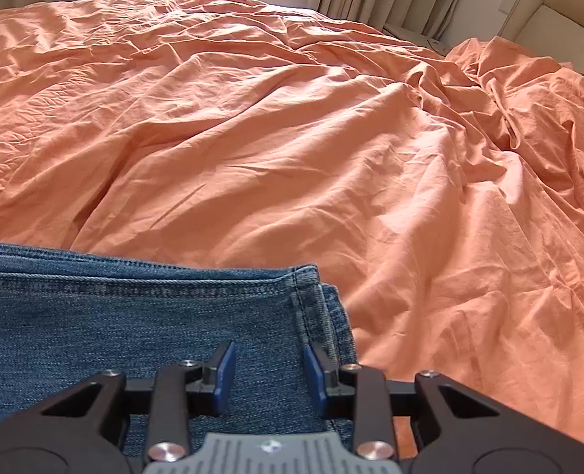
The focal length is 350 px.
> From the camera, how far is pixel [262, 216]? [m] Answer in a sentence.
Pixel [262, 216] lies at roughly 0.260 m from the camera.
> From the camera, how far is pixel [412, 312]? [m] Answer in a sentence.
Pixel [412, 312] lies at roughly 0.223 m from the camera.
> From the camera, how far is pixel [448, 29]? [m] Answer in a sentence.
Pixel [448, 29] lies at roughly 1.319 m from the camera.
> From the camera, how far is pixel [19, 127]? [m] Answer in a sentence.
Pixel [19, 127] lies at roughly 0.261 m from the camera.
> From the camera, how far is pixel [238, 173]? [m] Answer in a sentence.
Pixel [238, 173] lies at roughly 0.277 m from the camera.
